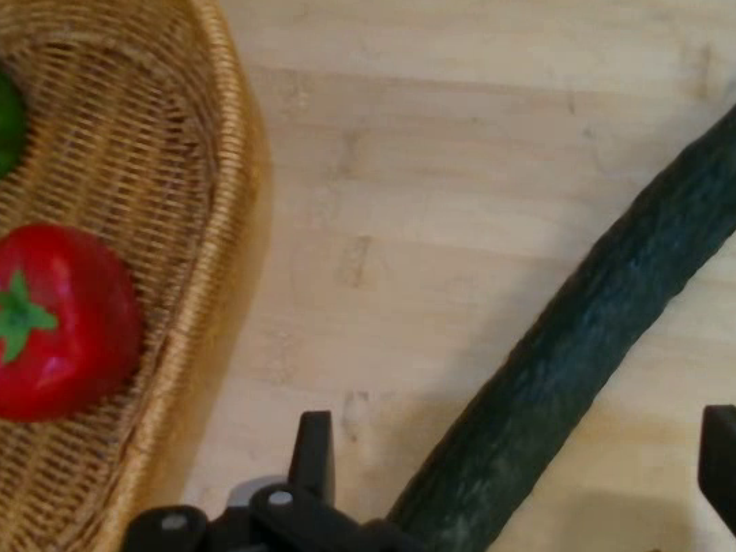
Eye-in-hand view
[request] how far apart the wooden cutting board located at [468, 169] and the long dark green cucumber located at [603, 320]
[reply] 3.9 in.
[request] what is distance of the red tomato located at [41, 323] to the camera
[reply] 12.6 in.
[request] Q: distance between the red tomato located at [41, 323] and the spot at [8, 121]?
[reply] 4.5 in.
[request] What's the camera depth reading for the long dark green cucumber located at [603, 320]?
[reply] 11.9 in.
